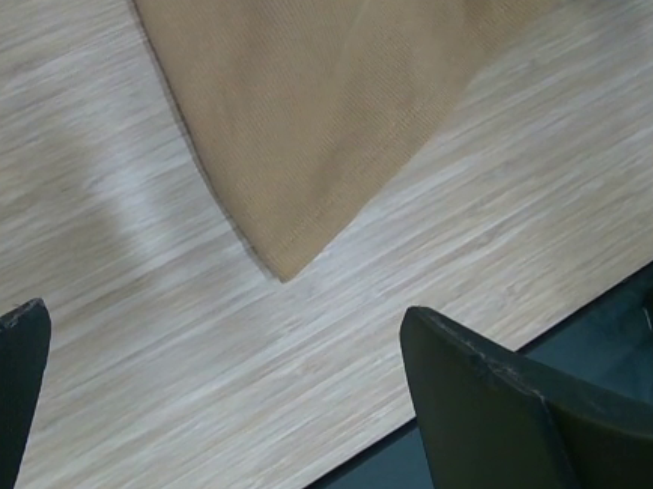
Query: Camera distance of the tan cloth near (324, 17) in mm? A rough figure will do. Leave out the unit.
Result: 258
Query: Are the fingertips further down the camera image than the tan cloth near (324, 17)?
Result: yes
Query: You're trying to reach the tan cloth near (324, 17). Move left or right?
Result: right
